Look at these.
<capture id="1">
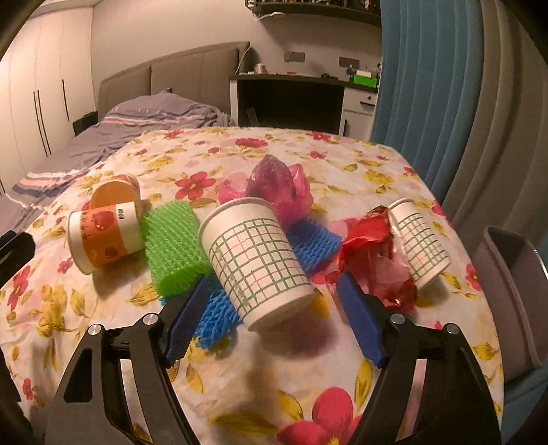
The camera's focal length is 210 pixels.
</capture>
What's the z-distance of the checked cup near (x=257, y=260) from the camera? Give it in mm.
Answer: 125 millimeters
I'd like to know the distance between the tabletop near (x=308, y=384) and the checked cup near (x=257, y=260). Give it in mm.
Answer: 98 millimeters
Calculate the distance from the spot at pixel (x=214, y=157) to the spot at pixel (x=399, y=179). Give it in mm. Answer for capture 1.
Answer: 371 millimeters
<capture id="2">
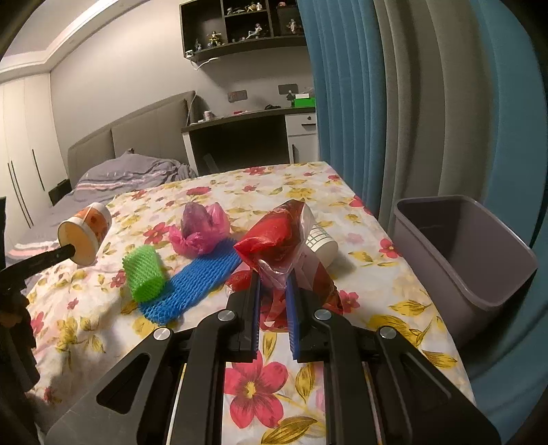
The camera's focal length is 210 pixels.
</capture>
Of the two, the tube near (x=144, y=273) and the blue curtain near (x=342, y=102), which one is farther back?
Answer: the blue curtain
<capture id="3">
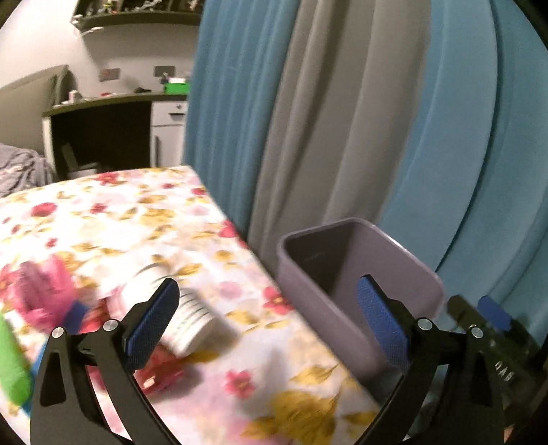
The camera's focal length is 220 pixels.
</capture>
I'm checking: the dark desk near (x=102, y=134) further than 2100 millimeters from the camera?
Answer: nope
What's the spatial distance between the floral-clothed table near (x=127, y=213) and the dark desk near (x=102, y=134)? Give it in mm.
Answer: 1234 millimeters
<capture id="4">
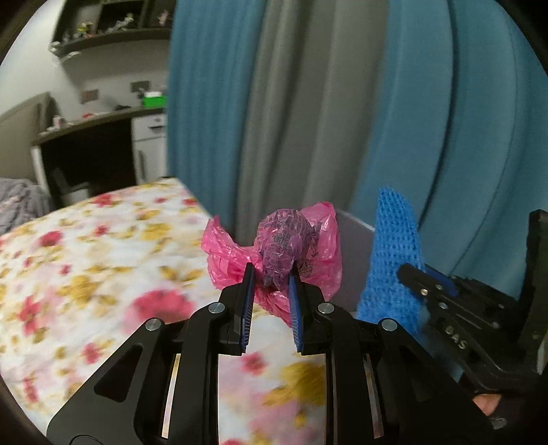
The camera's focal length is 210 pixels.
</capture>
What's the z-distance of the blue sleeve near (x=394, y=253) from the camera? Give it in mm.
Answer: 171 millimeters
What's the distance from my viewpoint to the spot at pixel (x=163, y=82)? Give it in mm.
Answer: 1330 millimeters
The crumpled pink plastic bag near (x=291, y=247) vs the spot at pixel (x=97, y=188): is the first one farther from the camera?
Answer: nope
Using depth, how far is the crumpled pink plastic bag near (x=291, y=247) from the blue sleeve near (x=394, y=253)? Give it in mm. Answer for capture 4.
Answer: 122 millimeters
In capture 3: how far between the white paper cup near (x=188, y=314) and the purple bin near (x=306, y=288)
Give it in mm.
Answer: 133 millimeters
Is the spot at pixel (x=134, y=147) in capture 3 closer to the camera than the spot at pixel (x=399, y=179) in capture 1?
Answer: nope
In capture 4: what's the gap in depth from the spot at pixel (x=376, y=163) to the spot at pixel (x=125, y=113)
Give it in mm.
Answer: 525 millimeters
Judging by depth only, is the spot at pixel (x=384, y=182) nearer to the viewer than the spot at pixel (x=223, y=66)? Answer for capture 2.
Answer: yep
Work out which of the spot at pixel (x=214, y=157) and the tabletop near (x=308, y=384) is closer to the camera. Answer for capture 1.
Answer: the tabletop near (x=308, y=384)
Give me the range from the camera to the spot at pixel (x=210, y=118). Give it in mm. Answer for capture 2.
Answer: 1393 millimeters
